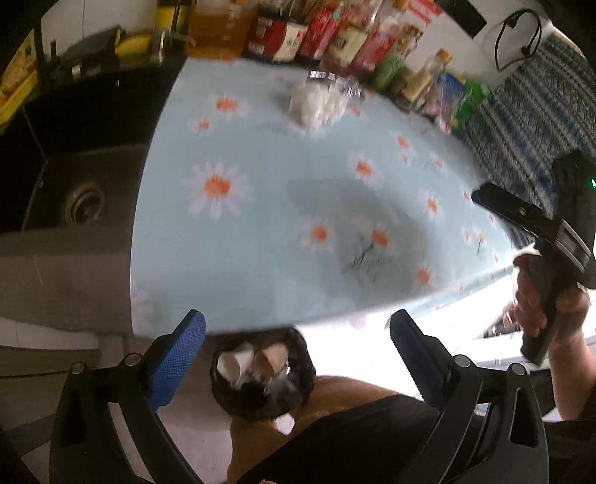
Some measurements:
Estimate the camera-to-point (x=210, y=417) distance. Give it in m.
0.742 metres
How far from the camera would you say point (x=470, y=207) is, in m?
0.380 metres
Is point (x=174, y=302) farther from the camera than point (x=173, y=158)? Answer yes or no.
no
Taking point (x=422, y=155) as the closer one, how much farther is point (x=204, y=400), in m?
0.395 metres
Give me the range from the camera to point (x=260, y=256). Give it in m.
0.182 metres
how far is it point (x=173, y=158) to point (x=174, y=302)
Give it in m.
0.135 metres
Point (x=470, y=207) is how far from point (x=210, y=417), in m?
1.158 metres
